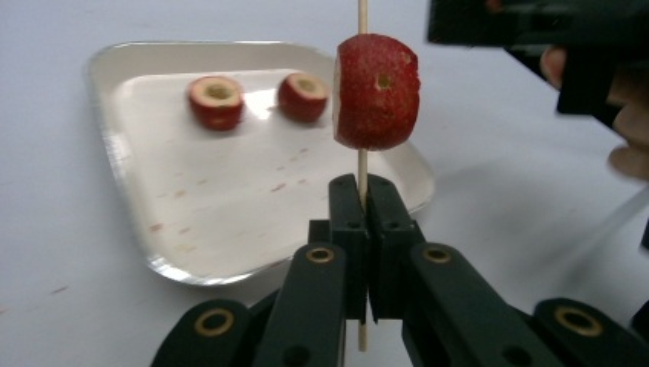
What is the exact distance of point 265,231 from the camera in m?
0.150

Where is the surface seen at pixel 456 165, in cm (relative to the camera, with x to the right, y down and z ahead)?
(9.4, -1.3, 23.5)

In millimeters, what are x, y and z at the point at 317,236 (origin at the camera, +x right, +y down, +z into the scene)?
(-2, 13, 84)

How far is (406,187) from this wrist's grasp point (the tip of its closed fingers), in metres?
0.091

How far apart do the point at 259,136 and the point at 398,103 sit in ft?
0.387

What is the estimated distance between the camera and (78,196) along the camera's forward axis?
137 mm

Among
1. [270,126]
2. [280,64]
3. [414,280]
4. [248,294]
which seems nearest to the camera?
[414,280]

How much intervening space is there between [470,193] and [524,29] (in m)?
0.108

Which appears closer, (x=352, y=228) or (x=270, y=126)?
(x=352, y=228)

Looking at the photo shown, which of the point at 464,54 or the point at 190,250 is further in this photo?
the point at 464,54

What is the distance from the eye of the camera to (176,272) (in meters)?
0.112

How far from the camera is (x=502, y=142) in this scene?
0.911 feet

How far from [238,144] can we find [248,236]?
56 millimetres

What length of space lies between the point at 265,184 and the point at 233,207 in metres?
0.022

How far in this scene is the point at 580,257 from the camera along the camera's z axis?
21.2cm

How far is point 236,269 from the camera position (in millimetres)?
135

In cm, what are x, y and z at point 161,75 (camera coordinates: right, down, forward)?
(-9.7, -6.4, 19.5)

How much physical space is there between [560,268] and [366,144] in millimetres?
183

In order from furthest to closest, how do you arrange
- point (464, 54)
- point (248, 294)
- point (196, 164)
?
point (464, 54)
point (196, 164)
point (248, 294)

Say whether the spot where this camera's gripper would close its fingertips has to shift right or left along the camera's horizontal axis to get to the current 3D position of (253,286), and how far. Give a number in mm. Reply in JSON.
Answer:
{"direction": "left", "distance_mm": 39}

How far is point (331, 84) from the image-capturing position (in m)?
0.238

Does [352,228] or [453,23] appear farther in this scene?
[453,23]

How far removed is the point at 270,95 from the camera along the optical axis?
8.43 inches

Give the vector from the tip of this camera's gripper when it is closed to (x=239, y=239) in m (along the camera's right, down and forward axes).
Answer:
(-0.046, 0.017, 0.030)

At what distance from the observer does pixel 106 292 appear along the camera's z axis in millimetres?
117

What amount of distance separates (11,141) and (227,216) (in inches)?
3.85

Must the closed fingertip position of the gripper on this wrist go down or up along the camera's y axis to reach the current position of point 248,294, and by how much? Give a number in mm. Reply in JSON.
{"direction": "down", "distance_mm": 37}
